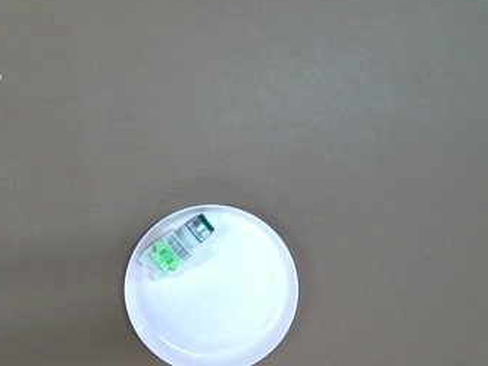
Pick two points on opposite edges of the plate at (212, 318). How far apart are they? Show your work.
True size ≈ 18.3 cm
Opposite edges: (125, 289), (297, 289)
Size in the image = 297 - 125 = 172 px
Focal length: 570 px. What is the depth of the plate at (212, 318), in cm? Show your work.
Depth = focal length · true size / size in the image = 570 · 18.3 / 172 = 60.6 cm
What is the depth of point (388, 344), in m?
0.620
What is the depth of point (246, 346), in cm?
62.2
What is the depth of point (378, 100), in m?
0.584
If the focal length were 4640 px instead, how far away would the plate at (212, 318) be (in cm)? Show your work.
Depth = focal length · true size / size in the image = 4640 · 18.3 / 172 = 493.7 cm
